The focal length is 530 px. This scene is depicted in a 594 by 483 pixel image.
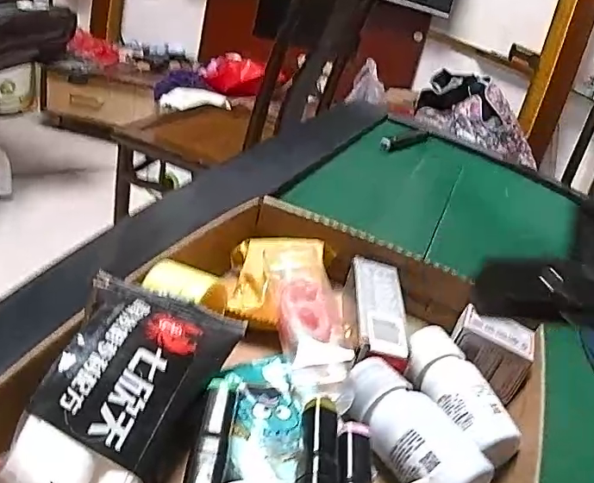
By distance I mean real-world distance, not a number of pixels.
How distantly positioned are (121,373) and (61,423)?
3.1cm

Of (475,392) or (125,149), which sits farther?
(125,149)

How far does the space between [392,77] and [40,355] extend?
2.36 metres

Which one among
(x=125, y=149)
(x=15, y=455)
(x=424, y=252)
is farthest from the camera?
(x=125, y=149)

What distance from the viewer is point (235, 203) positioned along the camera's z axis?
42.3 centimetres

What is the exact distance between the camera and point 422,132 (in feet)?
2.43

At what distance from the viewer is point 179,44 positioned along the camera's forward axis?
8.802 feet

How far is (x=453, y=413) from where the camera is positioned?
9.06 inches

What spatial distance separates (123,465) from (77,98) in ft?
8.73

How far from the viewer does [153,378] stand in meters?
0.19

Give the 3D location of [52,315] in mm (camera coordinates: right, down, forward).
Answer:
(-135, 36, 268)

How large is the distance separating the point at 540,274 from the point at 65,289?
257 millimetres

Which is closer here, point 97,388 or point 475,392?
point 97,388

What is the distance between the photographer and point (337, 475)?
183 mm

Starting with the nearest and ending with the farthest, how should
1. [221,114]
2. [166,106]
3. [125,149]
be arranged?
[125,149]
[221,114]
[166,106]

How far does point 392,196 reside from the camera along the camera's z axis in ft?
1.71

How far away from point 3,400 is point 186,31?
277.2 cm

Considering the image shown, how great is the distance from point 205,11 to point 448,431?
2725 millimetres

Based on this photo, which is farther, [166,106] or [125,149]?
[166,106]

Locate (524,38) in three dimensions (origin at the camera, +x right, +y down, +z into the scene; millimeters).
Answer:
(986, -942, 2080)

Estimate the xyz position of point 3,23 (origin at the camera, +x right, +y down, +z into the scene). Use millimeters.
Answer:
(-870, -724, 1365)

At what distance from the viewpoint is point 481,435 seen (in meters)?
0.22

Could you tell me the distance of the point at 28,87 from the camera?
2.71 meters
